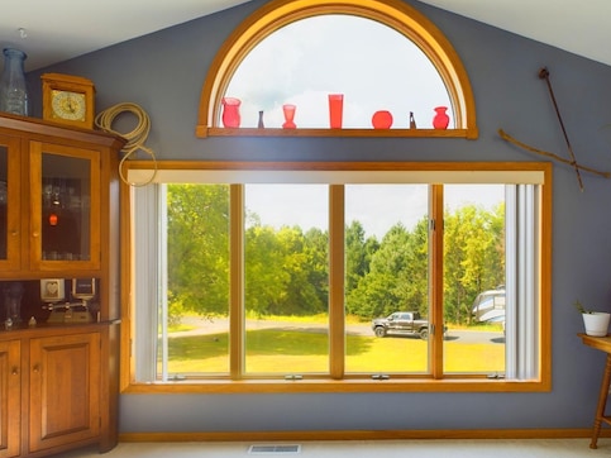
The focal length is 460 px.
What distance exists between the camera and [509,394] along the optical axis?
9.85 feet

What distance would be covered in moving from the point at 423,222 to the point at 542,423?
159 cm

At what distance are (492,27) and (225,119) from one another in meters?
1.93

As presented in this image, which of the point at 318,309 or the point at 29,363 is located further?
the point at 318,309

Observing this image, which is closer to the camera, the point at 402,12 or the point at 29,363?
the point at 29,363

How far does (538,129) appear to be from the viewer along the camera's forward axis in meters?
3.09

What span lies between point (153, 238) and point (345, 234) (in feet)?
4.27

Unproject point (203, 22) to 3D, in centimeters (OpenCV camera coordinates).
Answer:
(-69, -140, 325)

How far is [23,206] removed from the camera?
2.73 m

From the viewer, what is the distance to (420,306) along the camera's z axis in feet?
10.5

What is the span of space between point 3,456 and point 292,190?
2.28 meters

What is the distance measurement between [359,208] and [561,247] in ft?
4.61

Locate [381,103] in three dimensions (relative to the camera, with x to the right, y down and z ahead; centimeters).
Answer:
(54, -88, 327)

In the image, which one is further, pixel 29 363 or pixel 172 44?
pixel 172 44

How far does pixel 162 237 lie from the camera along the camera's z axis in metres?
3.19

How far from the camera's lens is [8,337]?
2.61 m

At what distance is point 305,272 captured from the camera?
10.6ft

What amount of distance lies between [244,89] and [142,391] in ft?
7.20

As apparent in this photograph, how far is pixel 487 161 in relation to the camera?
3.08 m

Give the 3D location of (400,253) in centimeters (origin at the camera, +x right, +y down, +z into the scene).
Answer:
(67, 18, 321)

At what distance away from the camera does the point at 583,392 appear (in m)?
2.99
